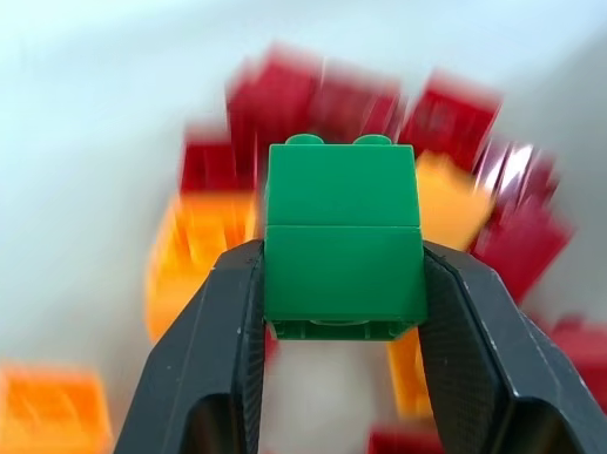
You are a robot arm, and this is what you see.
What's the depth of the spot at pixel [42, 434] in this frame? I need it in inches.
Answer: 5.0 in
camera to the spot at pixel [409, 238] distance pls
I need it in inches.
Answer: 3.5 in
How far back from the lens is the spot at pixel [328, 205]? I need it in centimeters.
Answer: 9.4 cm
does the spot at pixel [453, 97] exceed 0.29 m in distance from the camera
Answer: No
